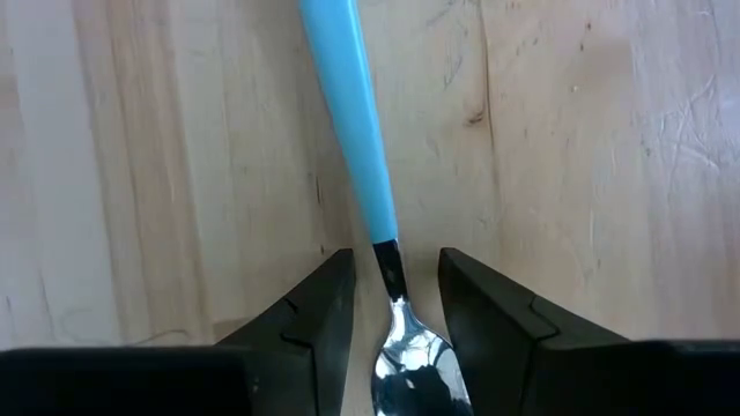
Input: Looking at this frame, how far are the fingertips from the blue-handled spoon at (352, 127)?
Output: 4.3 cm
